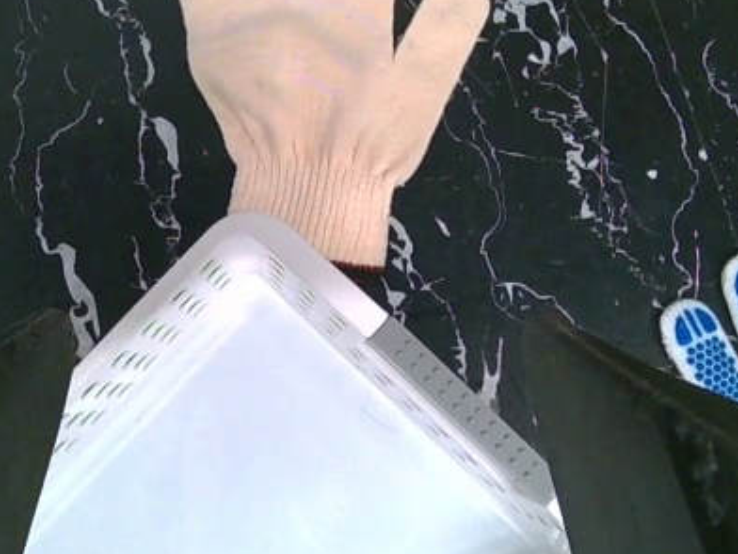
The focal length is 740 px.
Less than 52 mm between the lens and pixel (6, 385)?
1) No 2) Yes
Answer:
1
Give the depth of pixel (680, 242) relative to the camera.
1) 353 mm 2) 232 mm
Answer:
1
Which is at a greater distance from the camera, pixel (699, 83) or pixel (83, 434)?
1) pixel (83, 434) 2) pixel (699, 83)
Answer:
2
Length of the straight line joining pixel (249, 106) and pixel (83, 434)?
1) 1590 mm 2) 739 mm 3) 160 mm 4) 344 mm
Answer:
3
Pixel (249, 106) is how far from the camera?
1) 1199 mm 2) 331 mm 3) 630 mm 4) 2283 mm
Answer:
2
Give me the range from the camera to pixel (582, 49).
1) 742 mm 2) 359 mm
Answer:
2
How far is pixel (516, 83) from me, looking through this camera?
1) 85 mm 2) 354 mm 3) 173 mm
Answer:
2
